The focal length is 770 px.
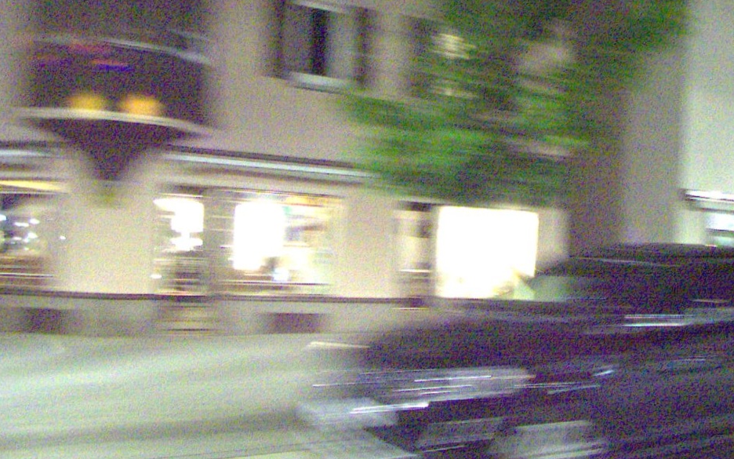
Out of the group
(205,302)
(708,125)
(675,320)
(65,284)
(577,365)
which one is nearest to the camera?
(577,365)

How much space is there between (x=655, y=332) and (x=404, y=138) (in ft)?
10.7

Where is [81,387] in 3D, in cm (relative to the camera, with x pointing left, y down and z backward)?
(280, 149, -759)

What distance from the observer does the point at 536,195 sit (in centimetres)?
780

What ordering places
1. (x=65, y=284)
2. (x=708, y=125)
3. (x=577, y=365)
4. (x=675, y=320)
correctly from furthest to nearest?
(x=708, y=125) > (x=65, y=284) > (x=675, y=320) > (x=577, y=365)

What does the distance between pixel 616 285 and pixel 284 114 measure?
1000 cm

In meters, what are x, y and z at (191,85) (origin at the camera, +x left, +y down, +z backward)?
(2.93, -2.30, -13.23)

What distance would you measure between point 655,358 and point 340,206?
10183 millimetres

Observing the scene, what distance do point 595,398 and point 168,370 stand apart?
5.35 metres

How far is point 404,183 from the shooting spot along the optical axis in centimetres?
777

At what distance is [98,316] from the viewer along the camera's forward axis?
42.3ft

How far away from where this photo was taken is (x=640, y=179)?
19099 millimetres

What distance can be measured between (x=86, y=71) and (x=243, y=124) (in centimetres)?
275

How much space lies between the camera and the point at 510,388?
4352 mm

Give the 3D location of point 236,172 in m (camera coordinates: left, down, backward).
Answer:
(2.31, -0.96, -13.88)

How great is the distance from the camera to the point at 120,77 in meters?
12.4

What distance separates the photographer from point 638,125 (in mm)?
19304

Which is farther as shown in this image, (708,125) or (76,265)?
(708,125)

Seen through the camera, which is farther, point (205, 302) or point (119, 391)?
point (205, 302)

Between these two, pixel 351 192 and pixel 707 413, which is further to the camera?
pixel 351 192

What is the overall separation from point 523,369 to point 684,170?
15200 mm

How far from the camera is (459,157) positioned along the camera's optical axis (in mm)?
7349

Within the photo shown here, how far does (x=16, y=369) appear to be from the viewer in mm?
8536
